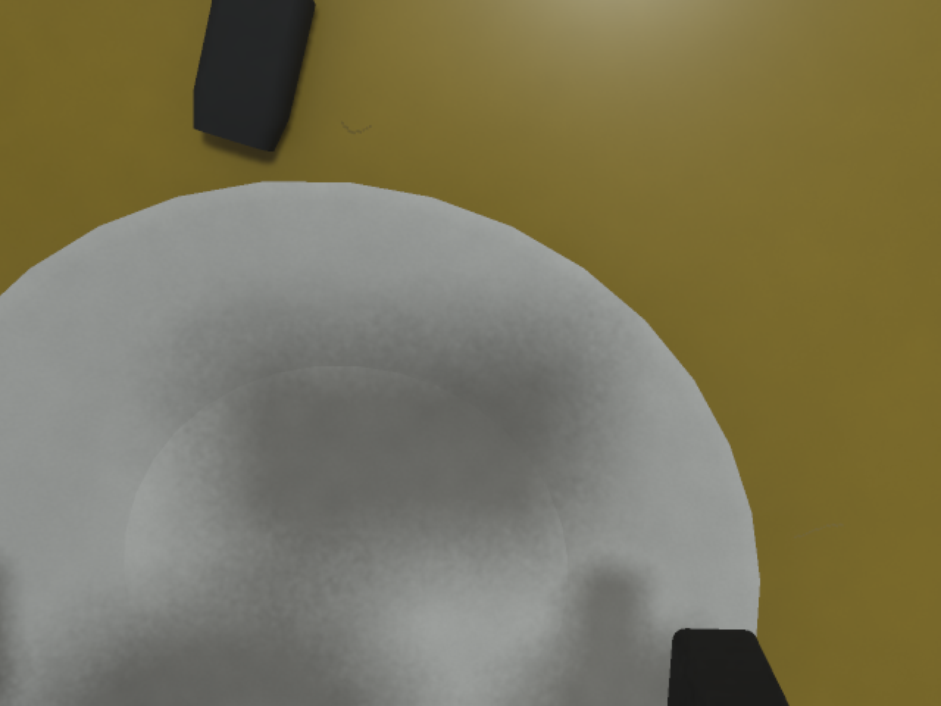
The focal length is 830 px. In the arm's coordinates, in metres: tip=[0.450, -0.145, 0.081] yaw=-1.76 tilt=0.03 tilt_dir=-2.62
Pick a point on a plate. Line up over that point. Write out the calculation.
Plate: pixel (319, 471)
Where the gripper would land: (345, 518)
Gap right in the image ~ -0.005 m
Gap up in the image ~ 0.010 m
Image right, in the arm's axes = (cos(yaw), sin(yaw)) = (cos(-1.76), sin(-1.76)) = (-0.188, -0.982)
Image up, in the arm's axes = (-sin(yaw), cos(yaw)) = (0.982, -0.188)
Move = gap right * image right + gap up * image up = -0.005 * (-0.188, -0.982) + 0.010 * (0.982, -0.188) = (0.011, 0.003) m
Goal = tip + move = (0.450, -0.145) + (0.011, 0.003) = (0.461, -0.142) m
Distance to move = sqrt(0.011**2 + 0.003**2) = 0.011 m
Lined up before the move (within 0.02 m)? 0.011 < 0.02, so yes
